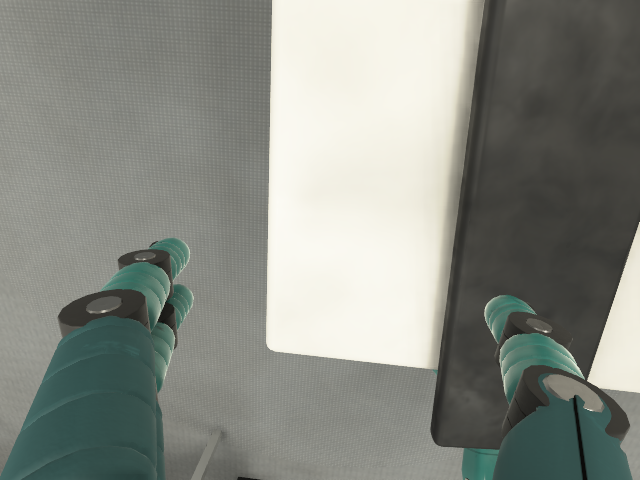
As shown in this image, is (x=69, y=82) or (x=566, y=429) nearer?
(x=566, y=429)

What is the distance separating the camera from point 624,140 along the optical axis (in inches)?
7.55

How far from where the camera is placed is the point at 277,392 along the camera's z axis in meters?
1.27

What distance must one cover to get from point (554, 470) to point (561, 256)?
22.6cm

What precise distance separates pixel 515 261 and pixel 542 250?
21mm

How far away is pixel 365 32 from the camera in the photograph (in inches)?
7.96

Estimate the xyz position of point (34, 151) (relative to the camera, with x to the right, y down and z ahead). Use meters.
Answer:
(-1.027, -0.318, 1.008)

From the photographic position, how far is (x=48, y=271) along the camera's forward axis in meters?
1.16

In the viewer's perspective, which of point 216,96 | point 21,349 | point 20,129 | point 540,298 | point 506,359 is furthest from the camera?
point 21,349

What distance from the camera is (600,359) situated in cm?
26.9

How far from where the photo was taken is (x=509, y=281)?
9.00 inches

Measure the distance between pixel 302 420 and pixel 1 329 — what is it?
1434 mm

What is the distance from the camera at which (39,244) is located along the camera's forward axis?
1124 millimetres

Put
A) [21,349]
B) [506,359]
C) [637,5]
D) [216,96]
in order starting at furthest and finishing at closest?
[21,349], [216,96], [637,5], [506,359]

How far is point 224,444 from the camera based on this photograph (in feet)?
4.58

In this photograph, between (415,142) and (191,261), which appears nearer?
(415,142)

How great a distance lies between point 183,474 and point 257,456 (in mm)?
449

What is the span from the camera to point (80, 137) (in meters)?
0.98

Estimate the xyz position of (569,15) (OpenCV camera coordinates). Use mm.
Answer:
(154, -139, 173)

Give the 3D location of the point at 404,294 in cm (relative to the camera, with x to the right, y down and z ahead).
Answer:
(7.9, 5.1, 26.3)

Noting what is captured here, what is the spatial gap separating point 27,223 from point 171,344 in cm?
148.4

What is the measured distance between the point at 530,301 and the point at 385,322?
12.2cm
